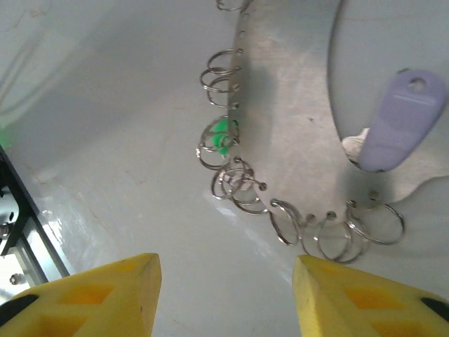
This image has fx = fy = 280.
Is the purple-headed key further left than the gripper is?
1. No
2. Yes
1. No
wrist view, fingers at the purple-headed key, up or down?
1. up
2. down
1. up
Distance from the jaw tips to the purple-headed key along the approach axis?
1. 2.8 centimetres
2. 1.7 centimetres
3. 4.6 centimetres
4. 1.0 centimetres
3. 4.6 centimetres
